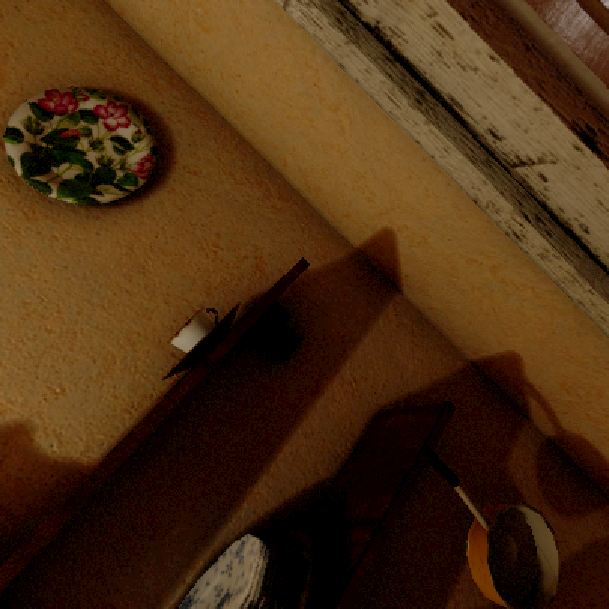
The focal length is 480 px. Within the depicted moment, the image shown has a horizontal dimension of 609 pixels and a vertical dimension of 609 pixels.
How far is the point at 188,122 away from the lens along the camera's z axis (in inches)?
47.5

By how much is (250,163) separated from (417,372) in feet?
2.29

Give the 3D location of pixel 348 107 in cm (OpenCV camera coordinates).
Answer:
(9, -41, 95)

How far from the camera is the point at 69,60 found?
114 centimetres

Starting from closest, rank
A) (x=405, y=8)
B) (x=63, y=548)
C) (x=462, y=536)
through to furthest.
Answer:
1. (x=405, y=8)
2. (x=63, y=548)
3. (x=462, y=536)

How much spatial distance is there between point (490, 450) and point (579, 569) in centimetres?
37

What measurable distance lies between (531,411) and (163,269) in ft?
3.35

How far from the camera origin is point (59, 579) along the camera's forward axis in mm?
911

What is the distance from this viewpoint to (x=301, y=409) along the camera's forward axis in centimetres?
113

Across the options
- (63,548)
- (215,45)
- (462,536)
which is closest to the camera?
(63,548)

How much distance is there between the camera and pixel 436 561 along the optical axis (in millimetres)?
1153

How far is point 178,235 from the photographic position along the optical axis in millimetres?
1125

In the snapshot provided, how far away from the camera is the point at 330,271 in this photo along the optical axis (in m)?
1.25

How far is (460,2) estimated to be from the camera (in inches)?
27.1

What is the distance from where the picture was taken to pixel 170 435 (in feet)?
3.35

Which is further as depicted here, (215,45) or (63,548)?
(215,45)

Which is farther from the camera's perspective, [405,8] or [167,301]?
[167,301]

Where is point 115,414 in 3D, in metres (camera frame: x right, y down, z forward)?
(-0.36, 0.20, 1.00)

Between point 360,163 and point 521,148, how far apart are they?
37cm

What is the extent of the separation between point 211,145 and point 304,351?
57 cm

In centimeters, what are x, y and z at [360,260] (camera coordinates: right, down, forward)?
(15, -12, 129)

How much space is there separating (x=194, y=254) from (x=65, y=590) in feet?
2.10

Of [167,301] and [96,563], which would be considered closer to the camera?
[96,563]
